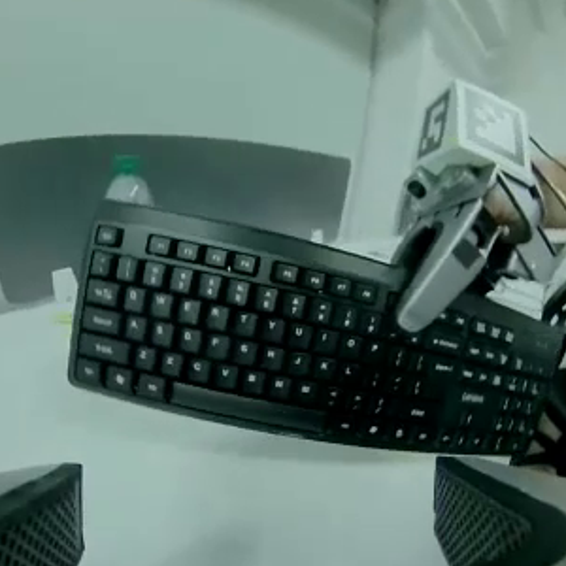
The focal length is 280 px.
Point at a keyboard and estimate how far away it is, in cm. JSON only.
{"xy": [199, 317], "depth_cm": 18.5}
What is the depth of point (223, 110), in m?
0.68
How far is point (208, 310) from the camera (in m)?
0.18
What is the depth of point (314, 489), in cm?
21.2
